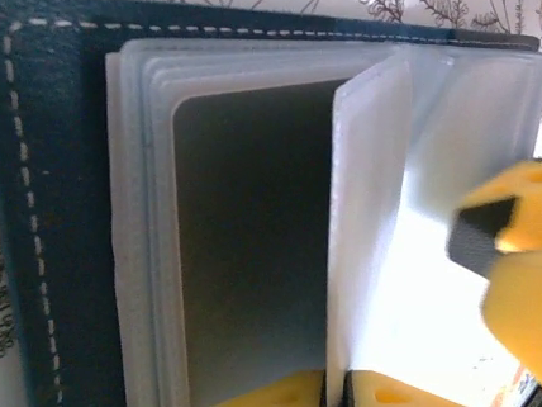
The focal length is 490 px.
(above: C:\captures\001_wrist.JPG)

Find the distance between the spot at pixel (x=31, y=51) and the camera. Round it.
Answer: Approximately 6 cm.
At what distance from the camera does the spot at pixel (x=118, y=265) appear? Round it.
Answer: Approximately 8 cm.
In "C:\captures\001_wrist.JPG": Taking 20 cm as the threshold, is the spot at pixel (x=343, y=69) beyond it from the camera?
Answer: No.
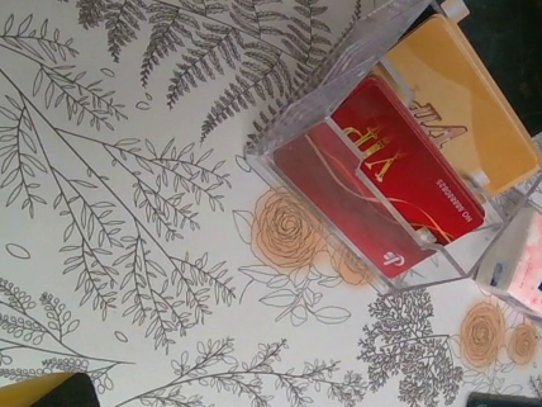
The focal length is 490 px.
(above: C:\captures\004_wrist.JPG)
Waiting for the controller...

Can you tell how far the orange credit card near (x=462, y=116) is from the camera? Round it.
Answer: Approximately 21 cm.
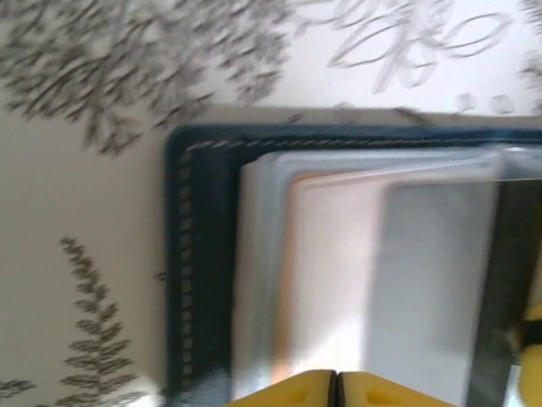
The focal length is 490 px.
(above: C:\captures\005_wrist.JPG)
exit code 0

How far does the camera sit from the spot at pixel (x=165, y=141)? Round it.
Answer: Approximately 9 cm.
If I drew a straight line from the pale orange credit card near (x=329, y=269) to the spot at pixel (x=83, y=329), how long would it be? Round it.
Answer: Approximately 5 cm.
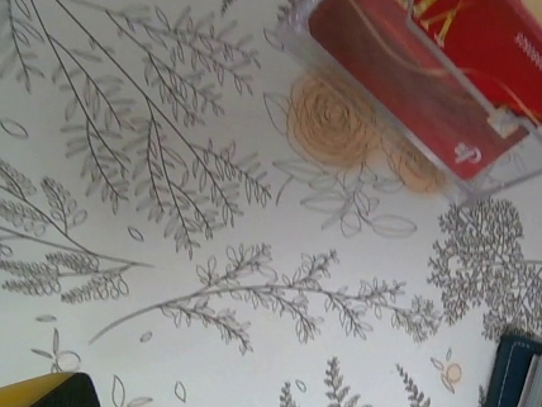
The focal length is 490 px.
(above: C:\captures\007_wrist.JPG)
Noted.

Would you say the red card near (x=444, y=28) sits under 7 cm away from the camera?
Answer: No.
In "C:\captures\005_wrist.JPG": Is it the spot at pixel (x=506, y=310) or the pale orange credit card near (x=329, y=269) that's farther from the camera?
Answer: The spot at pixel (x=506, y=310).
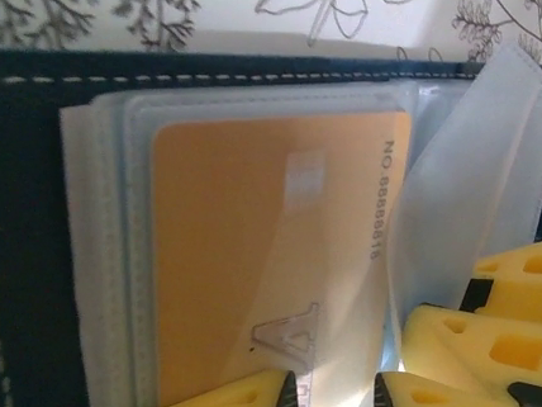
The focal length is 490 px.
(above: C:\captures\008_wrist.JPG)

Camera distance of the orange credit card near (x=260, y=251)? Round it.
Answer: Approximately 8 cm.
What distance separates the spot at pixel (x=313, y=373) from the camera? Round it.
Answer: Approximately 10 cm.
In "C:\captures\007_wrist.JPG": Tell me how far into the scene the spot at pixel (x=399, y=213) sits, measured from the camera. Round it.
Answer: Approximately 19 cm.
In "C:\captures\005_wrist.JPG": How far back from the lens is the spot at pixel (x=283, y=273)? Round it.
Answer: Approximately 10 cm.
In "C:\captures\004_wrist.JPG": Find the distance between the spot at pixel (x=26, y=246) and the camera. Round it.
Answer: Approximately 18 cm.
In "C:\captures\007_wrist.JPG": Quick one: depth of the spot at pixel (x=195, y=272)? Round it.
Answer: Approximately 17 cm.
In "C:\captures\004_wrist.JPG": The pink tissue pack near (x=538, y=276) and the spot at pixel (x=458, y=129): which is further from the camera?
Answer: The pink tissue pack near (x=538, y=276).
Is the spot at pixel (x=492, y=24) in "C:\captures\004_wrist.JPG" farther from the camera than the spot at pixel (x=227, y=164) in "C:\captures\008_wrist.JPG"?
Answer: Yes.
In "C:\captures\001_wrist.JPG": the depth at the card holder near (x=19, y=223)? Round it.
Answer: Approximately 7 cm.
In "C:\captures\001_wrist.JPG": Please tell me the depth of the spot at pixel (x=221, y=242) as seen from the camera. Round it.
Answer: Approximately 9 cm.
